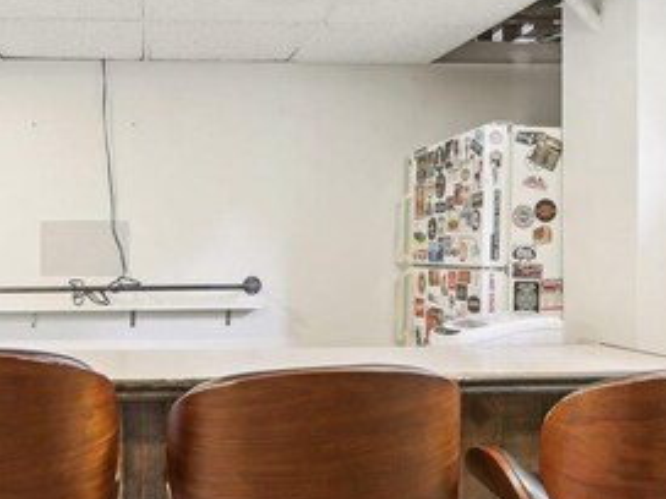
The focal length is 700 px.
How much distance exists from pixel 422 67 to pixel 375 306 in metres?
1.18

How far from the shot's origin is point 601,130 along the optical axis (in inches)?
98.0

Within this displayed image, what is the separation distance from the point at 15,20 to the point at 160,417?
1.73 meters

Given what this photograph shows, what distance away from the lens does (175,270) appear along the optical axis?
10.7 ft

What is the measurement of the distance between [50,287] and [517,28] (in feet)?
7.95

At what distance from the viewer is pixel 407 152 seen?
11.6 ft

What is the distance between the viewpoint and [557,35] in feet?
11.4

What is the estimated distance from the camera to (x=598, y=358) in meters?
1.95

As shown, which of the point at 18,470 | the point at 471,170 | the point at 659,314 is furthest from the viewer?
the point at 471,170

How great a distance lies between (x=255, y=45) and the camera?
9.82 feet

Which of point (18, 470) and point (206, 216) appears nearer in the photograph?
point (18, 470)

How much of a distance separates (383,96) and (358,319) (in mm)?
1082

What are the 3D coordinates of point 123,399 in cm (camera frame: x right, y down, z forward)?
(-46, 33, 146)

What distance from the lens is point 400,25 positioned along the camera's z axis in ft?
9.28

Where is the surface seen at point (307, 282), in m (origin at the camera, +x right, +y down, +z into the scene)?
(-0.15, 0.16, 3.42)

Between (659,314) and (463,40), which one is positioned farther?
(463,40)

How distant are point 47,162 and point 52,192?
0.14 meters

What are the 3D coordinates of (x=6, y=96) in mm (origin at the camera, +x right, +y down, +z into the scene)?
(-1525, -716, 3038)

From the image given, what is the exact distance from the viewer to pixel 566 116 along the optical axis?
8.70ft

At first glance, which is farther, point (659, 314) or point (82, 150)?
point (82, 150)

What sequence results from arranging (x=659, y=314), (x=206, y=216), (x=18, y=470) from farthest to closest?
(x=206, y=216), (x=659, y=314), (x=18, y=470)

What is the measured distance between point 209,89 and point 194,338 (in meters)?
1.19

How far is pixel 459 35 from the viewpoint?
3001 mm
